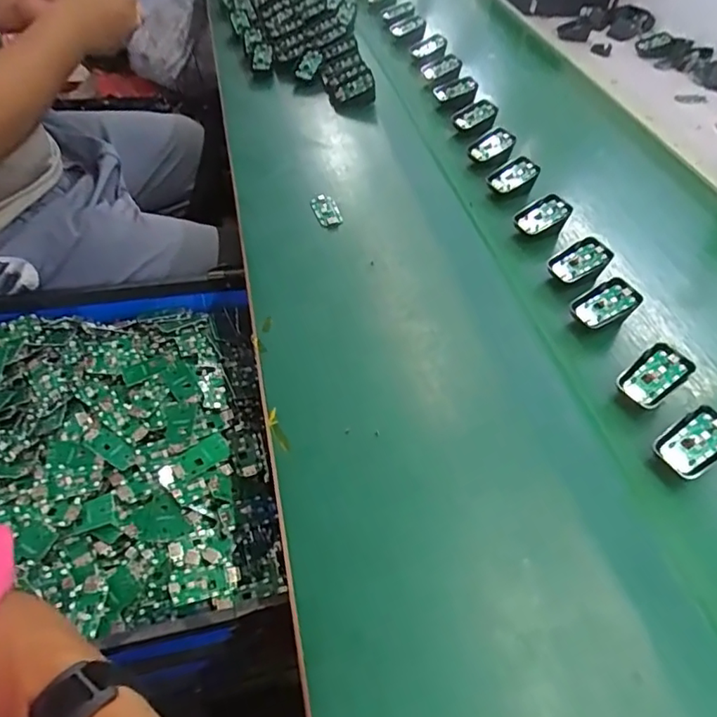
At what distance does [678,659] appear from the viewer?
39.0cm

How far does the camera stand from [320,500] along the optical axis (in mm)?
459

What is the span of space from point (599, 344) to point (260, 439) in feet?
1.297

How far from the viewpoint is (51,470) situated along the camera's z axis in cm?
56.5

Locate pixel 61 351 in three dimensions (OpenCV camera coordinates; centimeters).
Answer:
(-36.5, -0.8, 66.5)

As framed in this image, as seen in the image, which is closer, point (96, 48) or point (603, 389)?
point (603, 389)

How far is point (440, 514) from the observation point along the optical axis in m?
0.448

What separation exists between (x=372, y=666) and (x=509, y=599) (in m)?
0.111

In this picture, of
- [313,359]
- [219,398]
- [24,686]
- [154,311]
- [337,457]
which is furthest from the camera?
[154,311]

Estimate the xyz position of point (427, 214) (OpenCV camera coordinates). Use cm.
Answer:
(9.4, -19.7, 73.9)

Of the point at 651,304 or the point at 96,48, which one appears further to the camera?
the point at 96,48

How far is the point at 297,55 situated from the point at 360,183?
1.210 ft

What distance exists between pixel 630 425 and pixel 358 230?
0.388 m

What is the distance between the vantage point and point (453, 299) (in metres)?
0.612

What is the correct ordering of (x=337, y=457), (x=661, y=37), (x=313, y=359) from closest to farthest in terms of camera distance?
(x=337, y=457) → (x=313, y=359) → (x=661, y=37)

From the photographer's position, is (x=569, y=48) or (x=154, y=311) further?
(x=569, y=48)

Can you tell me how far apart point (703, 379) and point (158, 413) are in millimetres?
588

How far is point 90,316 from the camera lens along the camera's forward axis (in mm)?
690

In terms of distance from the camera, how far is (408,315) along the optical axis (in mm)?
588

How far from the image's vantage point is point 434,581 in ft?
1.347

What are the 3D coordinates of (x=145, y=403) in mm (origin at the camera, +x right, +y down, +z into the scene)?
(-243, 51, 618)

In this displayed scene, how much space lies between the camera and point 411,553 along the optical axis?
1.405ft

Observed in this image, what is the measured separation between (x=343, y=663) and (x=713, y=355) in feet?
1.650
